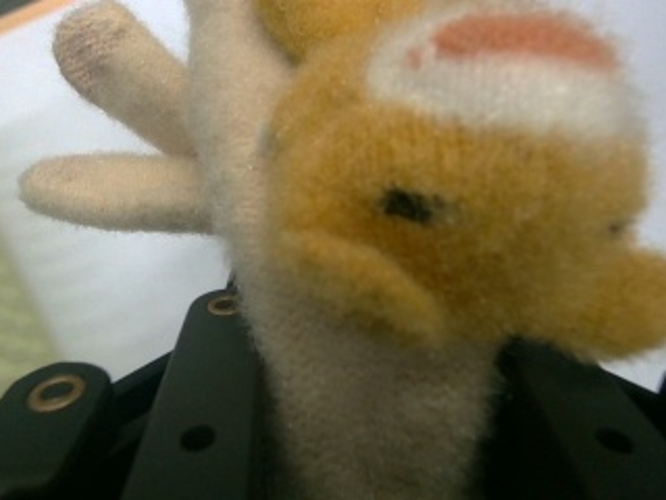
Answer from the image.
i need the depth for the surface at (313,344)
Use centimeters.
6.5 centimeters.
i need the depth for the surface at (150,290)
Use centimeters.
22.4 centimeters.
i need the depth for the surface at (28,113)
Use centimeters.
25.3 centimeters.
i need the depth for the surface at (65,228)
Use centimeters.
23.2 centimeters.
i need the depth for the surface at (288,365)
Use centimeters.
6.6 centimeters.
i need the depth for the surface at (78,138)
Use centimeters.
24.9 centimeters.
